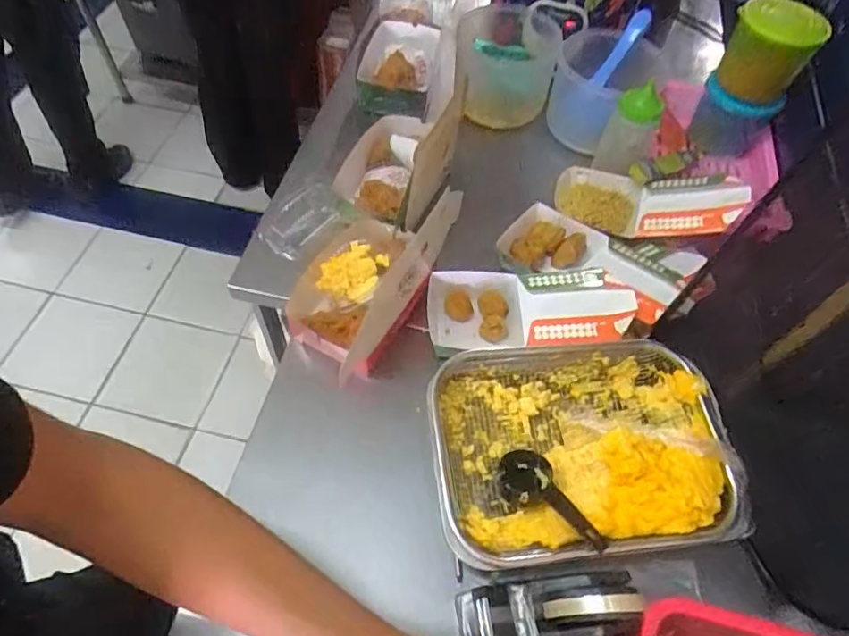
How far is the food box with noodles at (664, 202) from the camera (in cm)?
78.3
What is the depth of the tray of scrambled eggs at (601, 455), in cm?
58.7
